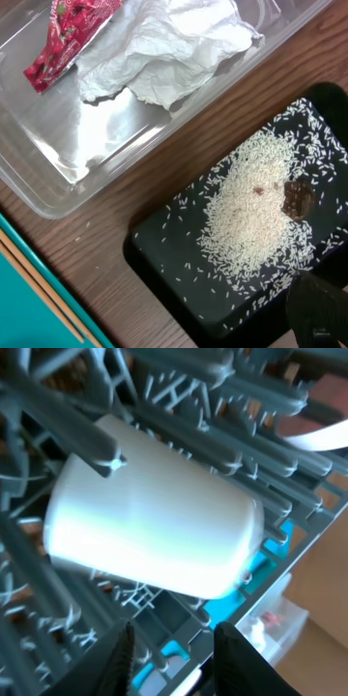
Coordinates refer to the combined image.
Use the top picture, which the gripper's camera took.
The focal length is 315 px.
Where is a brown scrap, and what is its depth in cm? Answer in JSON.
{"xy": [298, 197], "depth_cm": 34.4}
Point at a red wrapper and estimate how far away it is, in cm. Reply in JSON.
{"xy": [67, 38], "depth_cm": 28.8}
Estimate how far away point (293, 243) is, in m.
0.355
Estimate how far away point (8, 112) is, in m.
0.326
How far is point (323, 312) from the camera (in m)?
0.077
